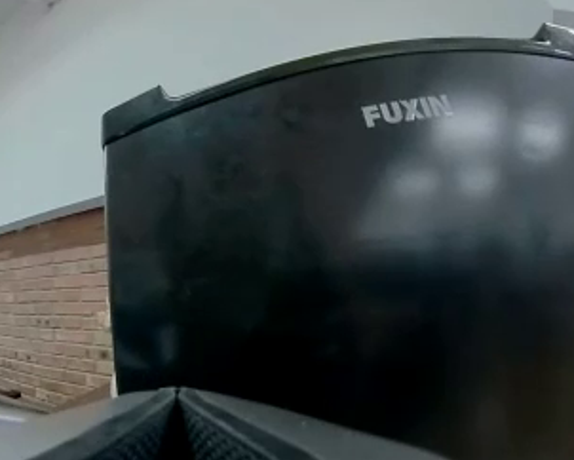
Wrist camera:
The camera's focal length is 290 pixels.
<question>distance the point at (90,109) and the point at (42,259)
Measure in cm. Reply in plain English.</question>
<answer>As the crow flies, the point at (90,109) to the point at (42,259) is 72.7cm.</answer>
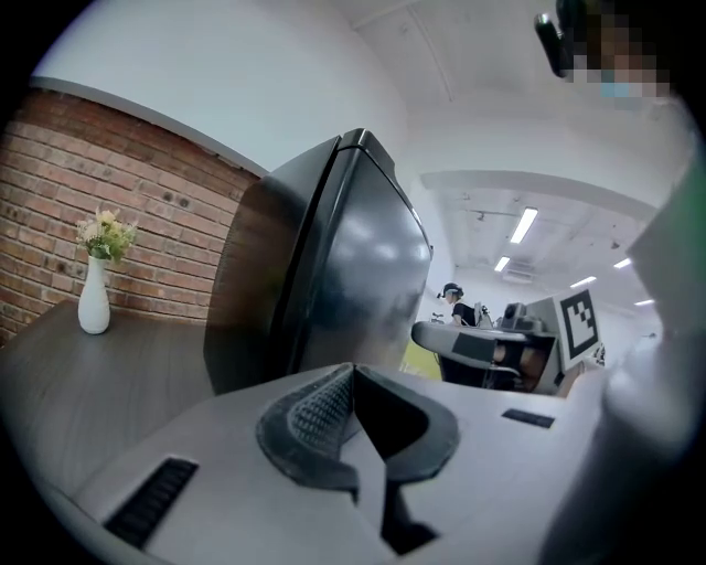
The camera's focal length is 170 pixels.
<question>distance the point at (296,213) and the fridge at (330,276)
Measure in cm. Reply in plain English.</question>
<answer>As the crow flies, the point at (296,213) to the fridge at (330,276) is 8.3cm.</answer>
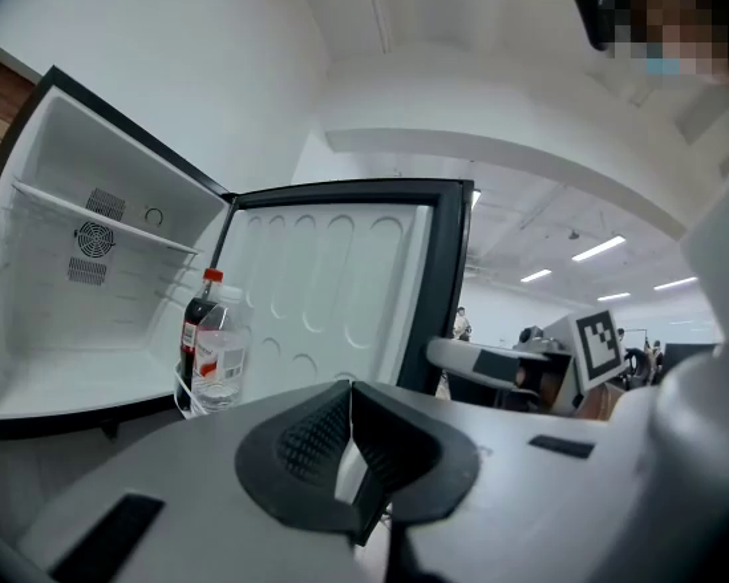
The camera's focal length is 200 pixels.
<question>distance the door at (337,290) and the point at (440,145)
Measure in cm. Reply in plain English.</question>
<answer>As the crow flies, the door at (337,290) to the point at (440,145) is 135.4cm.</answer>
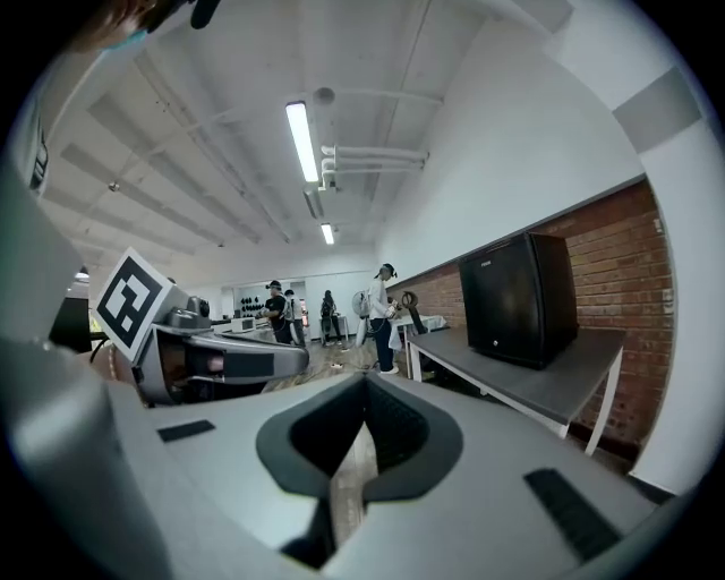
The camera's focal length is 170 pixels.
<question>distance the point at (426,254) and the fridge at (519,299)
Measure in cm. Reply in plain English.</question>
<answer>As the crow flies, the point at (426,254) to the fridge at (519,299) is 198.0cm.</answer>
